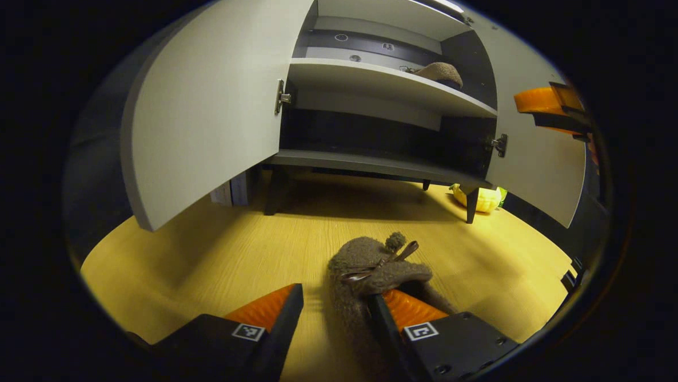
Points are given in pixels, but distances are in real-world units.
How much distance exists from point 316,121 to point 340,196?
0.933ft

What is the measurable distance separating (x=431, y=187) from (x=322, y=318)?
62.4cm

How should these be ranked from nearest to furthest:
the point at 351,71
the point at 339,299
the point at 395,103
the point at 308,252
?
the point at 339,299 < the point at 308,252 < the point at 351,71 < the point at 395,103

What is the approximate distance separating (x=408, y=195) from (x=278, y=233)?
0.386 metres

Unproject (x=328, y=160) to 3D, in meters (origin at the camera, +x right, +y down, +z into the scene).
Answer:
(-0.016, -0.058, 0.296)

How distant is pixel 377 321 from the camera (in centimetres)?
8.7

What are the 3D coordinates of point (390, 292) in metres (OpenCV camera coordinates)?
(0.040, 0.086, 0.115)

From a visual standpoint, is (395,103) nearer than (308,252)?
No

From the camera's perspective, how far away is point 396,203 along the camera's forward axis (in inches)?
17.06

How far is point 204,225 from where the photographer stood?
245 millimetres

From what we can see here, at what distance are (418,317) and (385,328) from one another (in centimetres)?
2.1

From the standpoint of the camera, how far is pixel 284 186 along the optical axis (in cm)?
31.8

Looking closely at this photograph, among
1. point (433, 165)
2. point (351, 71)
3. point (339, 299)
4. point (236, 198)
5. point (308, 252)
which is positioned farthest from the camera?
point (433, 165)

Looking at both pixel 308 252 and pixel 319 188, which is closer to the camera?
pixel 308 252

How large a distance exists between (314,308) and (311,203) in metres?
0.256

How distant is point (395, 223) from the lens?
0.337m

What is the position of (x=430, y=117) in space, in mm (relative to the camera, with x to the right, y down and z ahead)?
(304, -281, 512)

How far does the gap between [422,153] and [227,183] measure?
582 mm

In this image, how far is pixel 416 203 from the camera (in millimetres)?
454

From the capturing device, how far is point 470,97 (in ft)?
0.829

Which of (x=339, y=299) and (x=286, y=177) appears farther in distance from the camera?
(x=286, y=177)

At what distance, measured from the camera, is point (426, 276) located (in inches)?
4.97

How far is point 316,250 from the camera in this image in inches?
9.38
